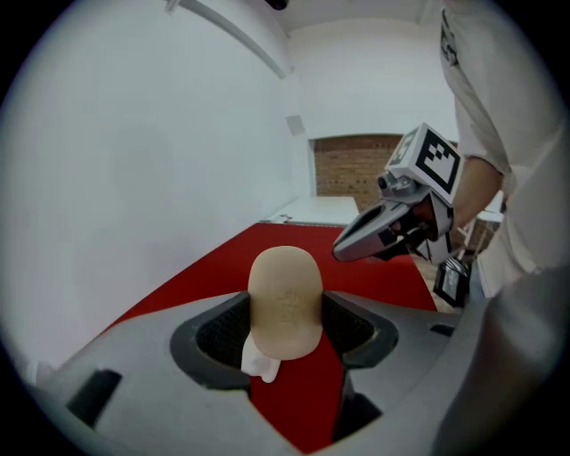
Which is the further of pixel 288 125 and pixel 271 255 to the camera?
pixel 288 125

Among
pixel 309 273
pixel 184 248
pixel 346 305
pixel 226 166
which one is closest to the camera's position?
pixel 346 305

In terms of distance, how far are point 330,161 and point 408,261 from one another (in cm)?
151.7

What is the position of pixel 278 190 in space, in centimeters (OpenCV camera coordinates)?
(-6.3, -32.2, 112.2)

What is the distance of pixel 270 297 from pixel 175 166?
0.565m

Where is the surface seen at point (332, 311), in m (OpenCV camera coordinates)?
(0.030, 0.054, 0.075)

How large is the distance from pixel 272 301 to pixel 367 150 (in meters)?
1.841

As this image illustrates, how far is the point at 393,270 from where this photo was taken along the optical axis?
1.108ft

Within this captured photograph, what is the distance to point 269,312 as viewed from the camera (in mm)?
82

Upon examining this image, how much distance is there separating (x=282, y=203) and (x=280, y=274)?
45.12 inches

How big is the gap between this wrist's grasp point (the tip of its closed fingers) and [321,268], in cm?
32.1

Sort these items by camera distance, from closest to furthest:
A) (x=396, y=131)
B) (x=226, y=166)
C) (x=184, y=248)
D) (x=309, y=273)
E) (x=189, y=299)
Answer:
(x=309, y=273)
(x=189, y=299)
(x=184, y=248)
(x=226, y=166)
(x=396, y=131)

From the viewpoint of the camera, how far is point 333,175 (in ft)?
5.209

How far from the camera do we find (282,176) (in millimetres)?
1177

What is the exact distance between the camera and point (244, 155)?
0.720m

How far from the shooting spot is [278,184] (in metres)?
1.118

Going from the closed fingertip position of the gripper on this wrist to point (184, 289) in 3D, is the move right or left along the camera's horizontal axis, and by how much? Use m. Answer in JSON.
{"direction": "left", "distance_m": 0.329}

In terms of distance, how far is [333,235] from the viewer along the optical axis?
59.8cm

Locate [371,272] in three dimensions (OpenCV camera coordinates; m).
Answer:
(0.256, 0.135, 0.349)

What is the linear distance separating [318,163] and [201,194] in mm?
1508

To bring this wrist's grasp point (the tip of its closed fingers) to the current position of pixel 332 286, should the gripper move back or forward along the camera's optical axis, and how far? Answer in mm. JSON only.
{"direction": "forward", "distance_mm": 219}

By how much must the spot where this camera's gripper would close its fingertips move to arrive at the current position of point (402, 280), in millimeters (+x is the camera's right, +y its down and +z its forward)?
(321, 95, 186)

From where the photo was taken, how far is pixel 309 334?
0.272ft

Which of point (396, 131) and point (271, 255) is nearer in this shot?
point (271, 255)

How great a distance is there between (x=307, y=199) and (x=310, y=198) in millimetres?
63

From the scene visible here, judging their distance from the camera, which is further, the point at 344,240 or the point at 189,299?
the point at 189,299

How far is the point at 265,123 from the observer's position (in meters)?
0.880
